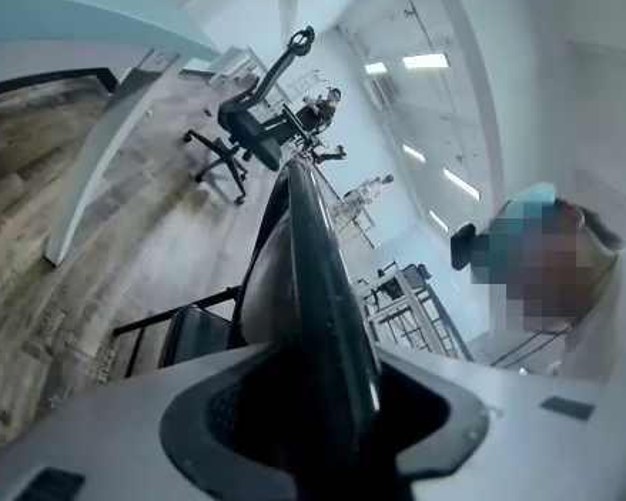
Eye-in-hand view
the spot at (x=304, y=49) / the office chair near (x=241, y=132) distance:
73.0 cm
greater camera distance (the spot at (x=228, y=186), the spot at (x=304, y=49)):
The spot at (x=228, y=186)
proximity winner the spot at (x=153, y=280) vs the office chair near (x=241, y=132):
The spot at (x=153, y=280)
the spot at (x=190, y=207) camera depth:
116.3 cm
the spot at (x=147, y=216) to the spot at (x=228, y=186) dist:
88.9 cm
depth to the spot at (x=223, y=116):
124.6 cm
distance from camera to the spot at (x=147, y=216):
87.2 cm
